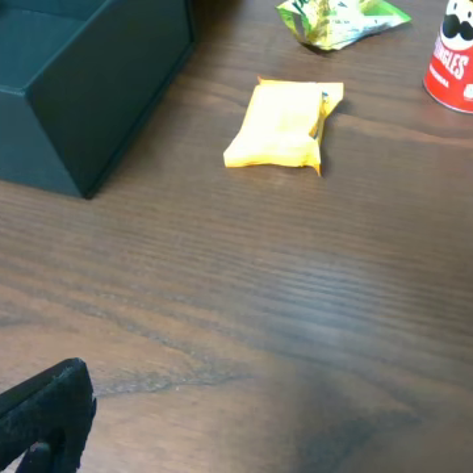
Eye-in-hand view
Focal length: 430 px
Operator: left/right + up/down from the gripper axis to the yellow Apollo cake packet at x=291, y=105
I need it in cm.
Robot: left: 0.2 cm, up: 3.2 cm
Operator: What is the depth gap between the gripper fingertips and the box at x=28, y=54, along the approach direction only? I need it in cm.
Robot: around 29.2 cm
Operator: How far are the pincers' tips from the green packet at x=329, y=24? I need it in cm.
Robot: around 32.3 cm
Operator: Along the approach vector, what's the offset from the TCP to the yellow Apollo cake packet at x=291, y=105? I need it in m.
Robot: around 0.217 m
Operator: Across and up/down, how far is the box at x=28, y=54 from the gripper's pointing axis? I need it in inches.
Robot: left: 8.3 in, up: 2.4 in
